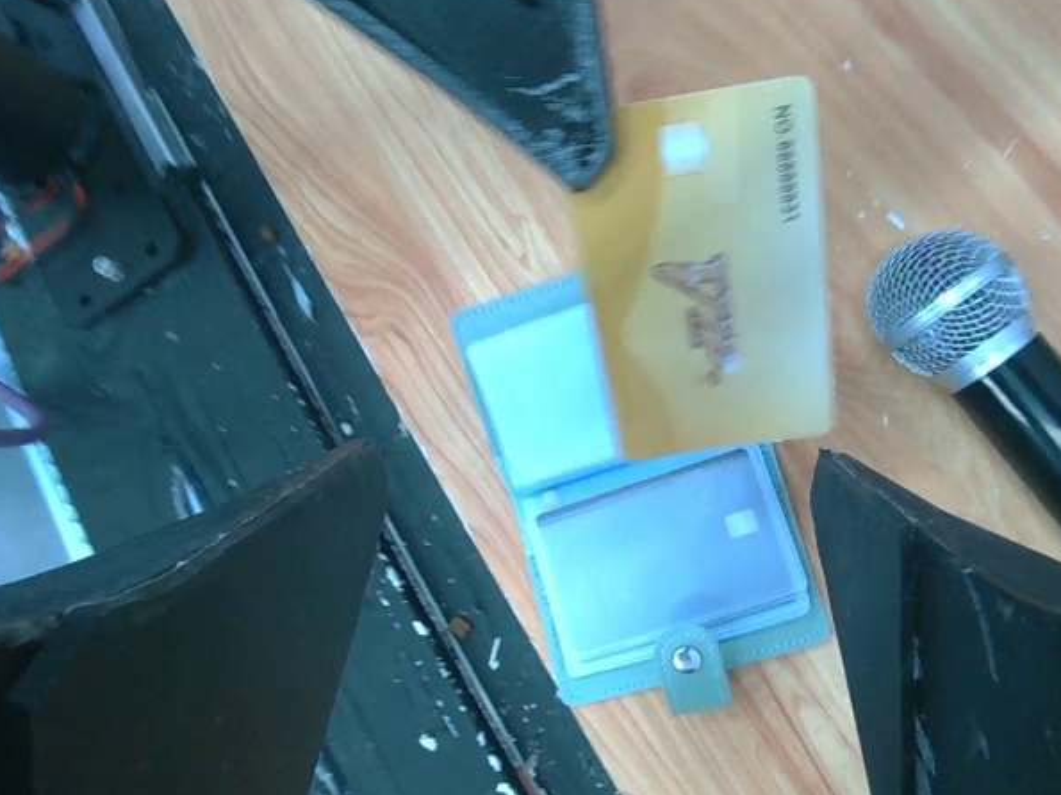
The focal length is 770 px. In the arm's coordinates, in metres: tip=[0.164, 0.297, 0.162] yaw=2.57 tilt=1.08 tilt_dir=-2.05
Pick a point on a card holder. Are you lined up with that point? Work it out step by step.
Card holder: pixel (662, 539)
Going straight down, the gripper lands at: (679, 490)
Offset right in the image ≈ -0.007 m
Offset up in the image ≈ -0.017 m
Image right, in the arm's axes = (cos(yaw), sin(yaw)) = (cos(2.57), sin(2.57)) = (-0.841, 0.541)
Image up, in the arm's axes = (-sin(yaw), cos(yaw)) = (-0.541, -0.841)
Move = offset right × image right + offset up × image up = -0.007 × (-0.841, 0.541) + (-0.017) × (-0.541, -0.841) = (0.015, 0.011) m
Target = tip + move = (0.164, 0.297) + (0.015, 0.011) = (0.179, 0.308) m
Length of the move = √(0.015² + 0.011²) = 0.019 m
Lined up (within 0.02 m)? 0.019 < 0.02, so yes
